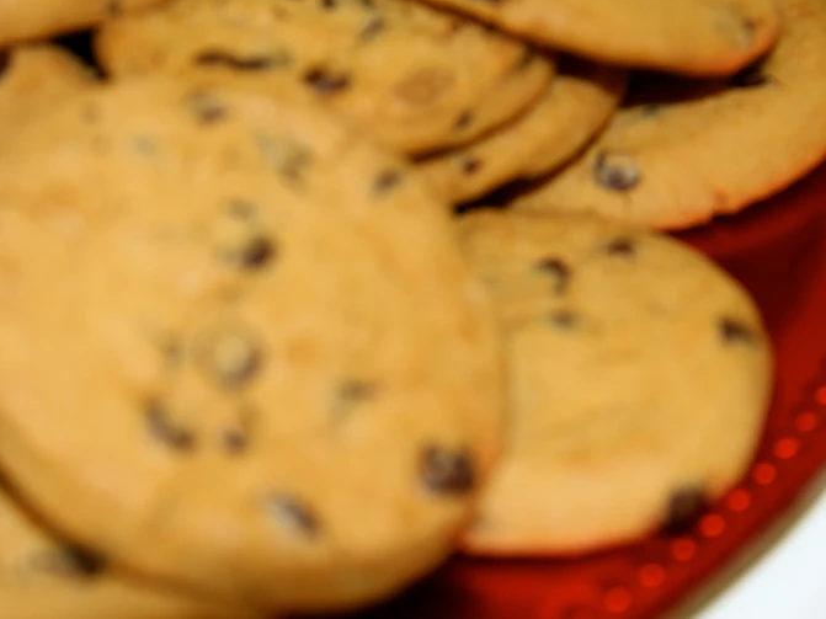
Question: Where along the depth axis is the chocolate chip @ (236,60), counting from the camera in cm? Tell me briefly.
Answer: 27 centimetres or so.

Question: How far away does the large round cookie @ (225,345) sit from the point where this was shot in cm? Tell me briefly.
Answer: About 23 centimetres from the camera.

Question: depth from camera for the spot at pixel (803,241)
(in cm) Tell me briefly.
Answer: Maybe 28 centimetres.

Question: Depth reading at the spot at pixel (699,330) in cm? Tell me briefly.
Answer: 26 centimetres or so.

